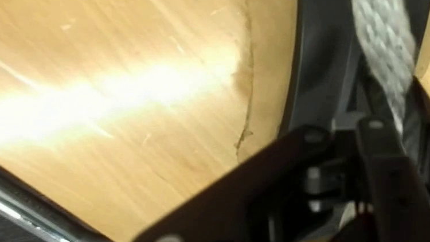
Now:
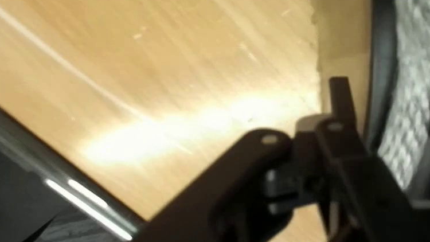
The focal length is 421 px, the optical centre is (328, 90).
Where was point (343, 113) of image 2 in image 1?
on the gripper
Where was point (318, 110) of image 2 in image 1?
[237, 96]
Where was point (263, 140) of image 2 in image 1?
on the gripper
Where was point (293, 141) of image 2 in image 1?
on the gripper
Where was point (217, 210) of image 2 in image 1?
on the gripper
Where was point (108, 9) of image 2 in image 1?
out of view
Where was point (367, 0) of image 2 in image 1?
[294, 13]
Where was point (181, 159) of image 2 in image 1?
[101, 143]
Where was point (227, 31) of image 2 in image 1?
[158, 26]
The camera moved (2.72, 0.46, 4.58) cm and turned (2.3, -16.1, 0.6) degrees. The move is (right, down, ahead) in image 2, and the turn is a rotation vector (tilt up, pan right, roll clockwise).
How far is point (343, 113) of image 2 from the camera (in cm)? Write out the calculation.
Same point in image 1: it moves with the camera, so can't triangulate
Estimated depth ≈ 13.6 cm
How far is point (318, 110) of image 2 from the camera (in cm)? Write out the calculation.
Same point in image 1: (237, 96)
Lens distortion: small
Without the rotation = (237, 96) rotated by (-2.3, 16.1, -0.6) degrees = (357, 113)
Parallax in x = 357 − 318 = 39 px
Pixels from centre = 357 − 328 = 29 px
Depth = (focal length × move right − pixels from centre × move ahead) / parallax = (421 × 2.72 − 29 × 4.58) / 39 = (1145.12 − 132.82) / 39 = 1012.3 / 39 = 26.0 cm
